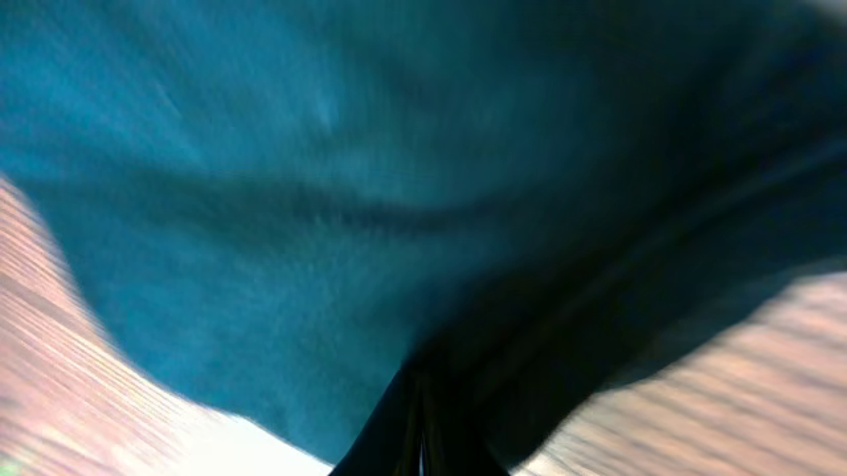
[request] is the gripper right of the fabric at [339, 177]
Write 1 for yes and 0 for no.
[reply] 1
[request] Tool tip moves 30 mm along its heading. Still short of the fabric at [339, 177] afterwards? Write 1 for yes and 0 for no.
[reply] 1
[request] In the wrist cam view, is the fabric at [339, 177] up or down from where the gripper points, and by how much, in mm? Reply in plain English.
[reply] You need 32 mm up.
